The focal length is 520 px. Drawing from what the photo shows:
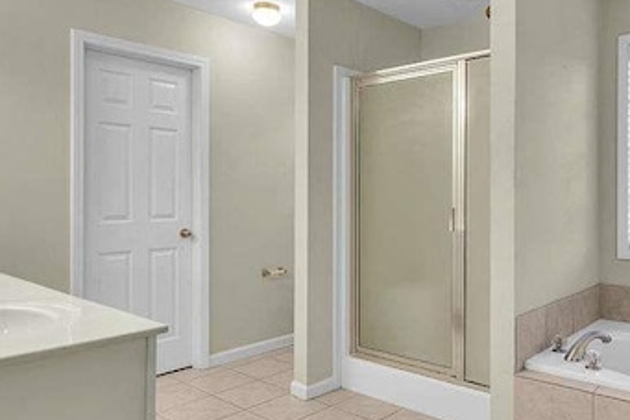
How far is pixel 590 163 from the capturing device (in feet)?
8.64

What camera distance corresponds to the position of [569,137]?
2.44 m

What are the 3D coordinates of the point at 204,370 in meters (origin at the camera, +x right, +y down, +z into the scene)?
(-0.70, 1.06, 3.62)

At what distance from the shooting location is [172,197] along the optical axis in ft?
11.8

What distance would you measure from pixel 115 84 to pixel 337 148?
54.6 inches

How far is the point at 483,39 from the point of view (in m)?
3.40

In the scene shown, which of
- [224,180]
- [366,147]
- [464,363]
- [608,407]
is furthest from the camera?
[224,180]

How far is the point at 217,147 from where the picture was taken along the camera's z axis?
144 inches

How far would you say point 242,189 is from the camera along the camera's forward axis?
3.80 meters

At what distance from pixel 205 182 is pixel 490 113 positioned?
2.02 meters

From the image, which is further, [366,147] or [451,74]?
[366,147]

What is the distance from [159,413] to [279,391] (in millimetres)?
653

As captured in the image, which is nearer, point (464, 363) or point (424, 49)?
point (464, 363)

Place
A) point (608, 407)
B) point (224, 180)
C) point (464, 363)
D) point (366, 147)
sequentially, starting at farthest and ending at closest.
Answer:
1. point (224, 180)
2. point (366, 147)
3. point (464, 363)
4. point (608, 407)

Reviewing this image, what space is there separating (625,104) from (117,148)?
299 centimetres

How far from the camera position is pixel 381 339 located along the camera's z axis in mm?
3056

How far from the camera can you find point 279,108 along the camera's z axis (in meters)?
3.98

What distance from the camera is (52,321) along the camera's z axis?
56.5 inches

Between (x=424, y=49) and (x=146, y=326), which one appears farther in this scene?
(x=424, y=49)

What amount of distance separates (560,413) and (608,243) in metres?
1.21

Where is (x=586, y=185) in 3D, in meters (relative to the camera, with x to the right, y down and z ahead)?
(1.48, -0.13, 2.60)

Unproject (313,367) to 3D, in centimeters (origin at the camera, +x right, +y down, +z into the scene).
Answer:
(1, 91, 308)

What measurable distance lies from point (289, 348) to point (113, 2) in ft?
8.52
